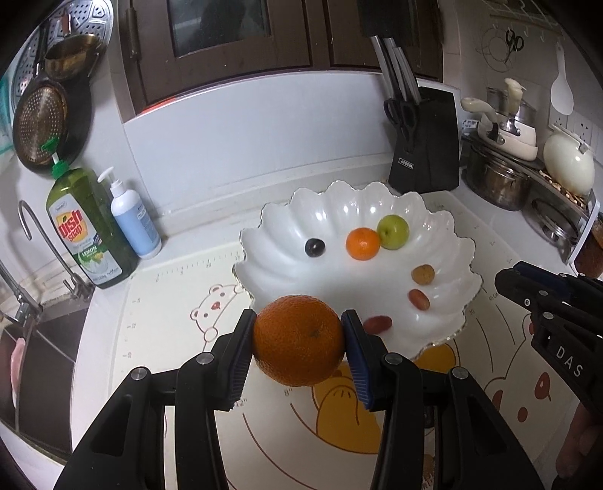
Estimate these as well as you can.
**Work out how far the spot at pixel 387,153 is from the camera's viewpoint. Measure in centimeters. A rough figure will do. Don't use digits.**
forty-seven centimetres

**In this picture, how far from the camera is the white scalloped bowl at 264,249 in centimeters? A rough figure will do. Don't use digits.**
thirty centimetres

**Is the pump bottle at 134,222 in excess of 21 centimetres from the lens? Return a boolean.**
true

**Let me know the depth of the spot at pixel 491,187. Measure in centimeters. A rough figure will do. Don't use digits.**
thirty-eight centimetres

**The spot at pixel 285,101 is how far from the camera in centimeters? A rough figure will do. Don't use digits.**
thirty-four centimetres

